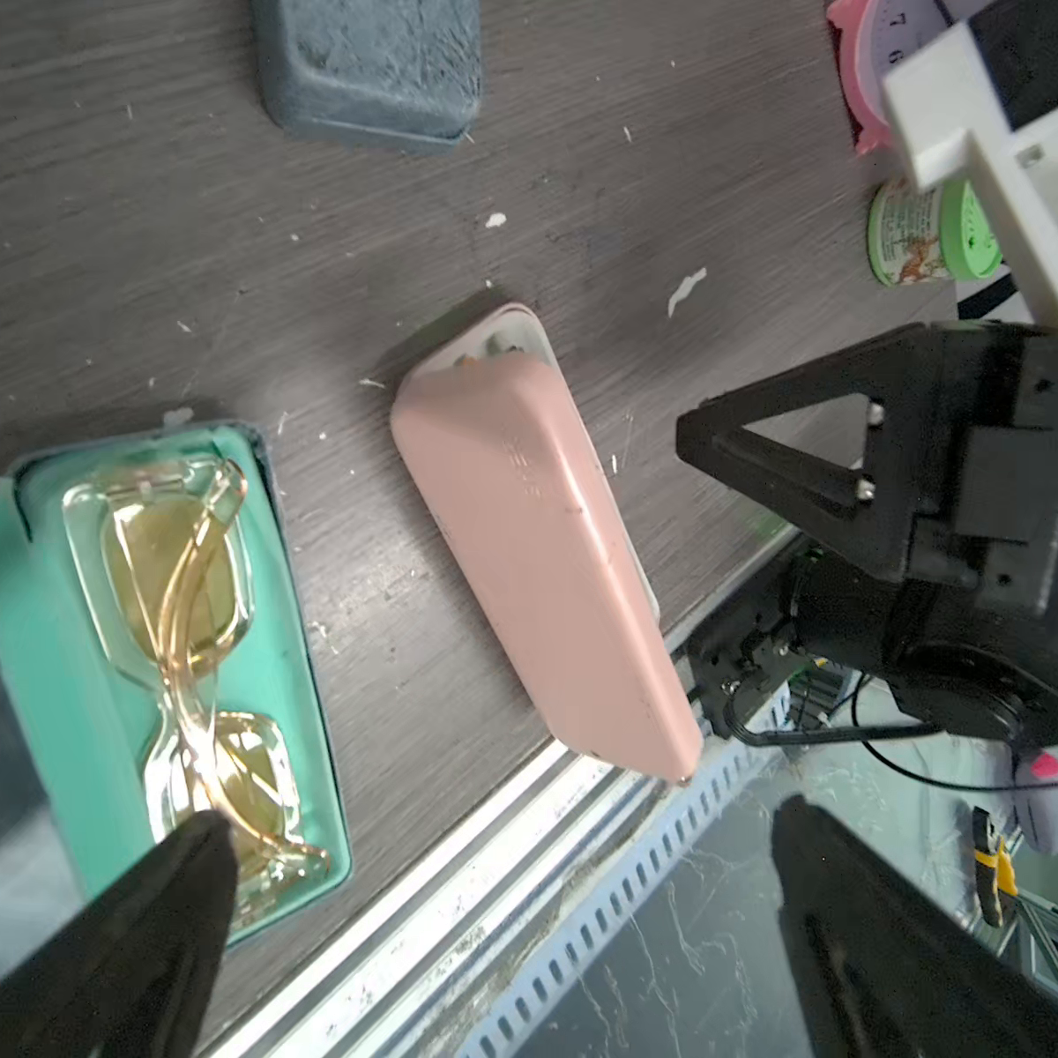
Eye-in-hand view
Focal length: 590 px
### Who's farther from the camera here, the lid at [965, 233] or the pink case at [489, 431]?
lid

